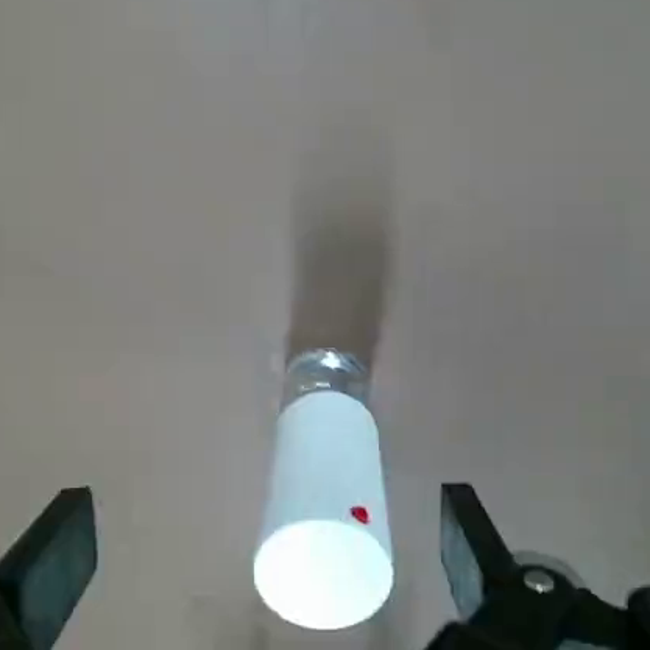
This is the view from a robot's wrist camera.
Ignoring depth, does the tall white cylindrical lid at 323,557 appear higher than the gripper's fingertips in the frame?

No.

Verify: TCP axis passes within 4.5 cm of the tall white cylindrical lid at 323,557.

No.

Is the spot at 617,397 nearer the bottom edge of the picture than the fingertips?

No.

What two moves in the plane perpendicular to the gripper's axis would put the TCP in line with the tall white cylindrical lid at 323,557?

1.5 cm to the right, then 7.2 cm down.

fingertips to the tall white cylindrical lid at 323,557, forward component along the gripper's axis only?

8.8 cm.

